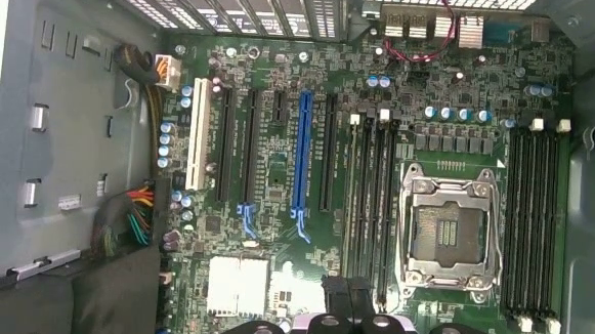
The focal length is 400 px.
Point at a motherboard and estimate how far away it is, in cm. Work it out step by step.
Position in the image: (317, 160)
Endpoints: (171, 177), (565, 193)
Size in the image = √((565 - 171)² + (193 - 177)²) = 394 px
Actual size ≈ 30.7 cm
Distance from the camera = focal length · actual size / size in the image = 400 · 30.7 / 394 = 31.2 cm
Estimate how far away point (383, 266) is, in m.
0.310
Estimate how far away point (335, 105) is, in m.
0.312
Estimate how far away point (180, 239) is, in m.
0.319
